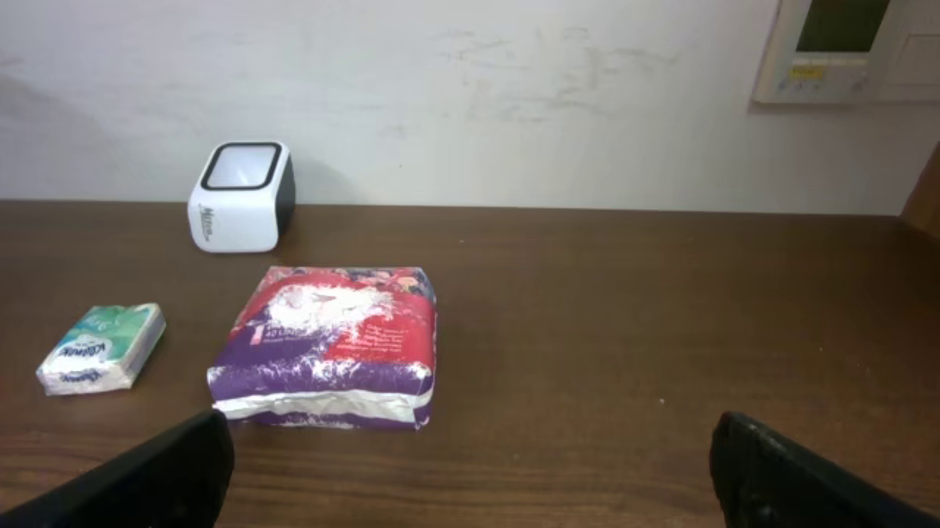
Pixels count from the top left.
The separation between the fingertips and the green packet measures 13 inches.
